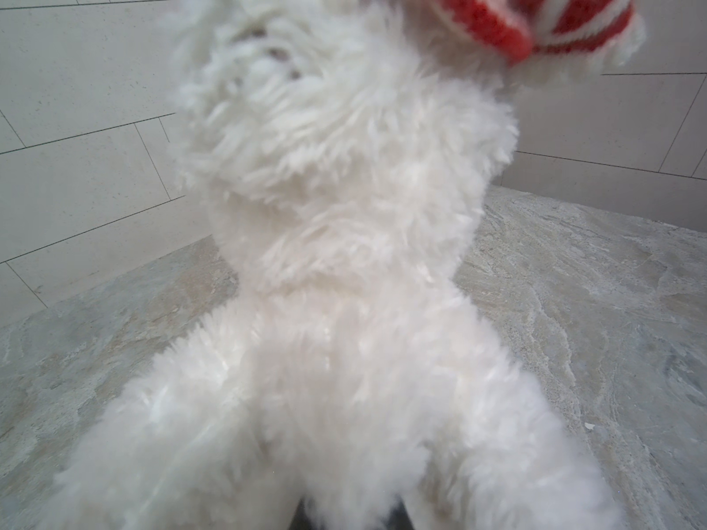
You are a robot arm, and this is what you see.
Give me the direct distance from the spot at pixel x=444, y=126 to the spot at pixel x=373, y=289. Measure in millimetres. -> 42 millimetres
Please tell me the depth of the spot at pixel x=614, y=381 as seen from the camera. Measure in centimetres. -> 26.8 centimetres
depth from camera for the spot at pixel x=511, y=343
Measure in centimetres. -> 31.0 centimetres
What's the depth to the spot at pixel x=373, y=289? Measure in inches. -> 3.0 inches
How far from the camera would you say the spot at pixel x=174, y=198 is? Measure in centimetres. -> 54.9 centimetres
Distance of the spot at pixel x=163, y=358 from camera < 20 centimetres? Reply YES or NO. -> YES
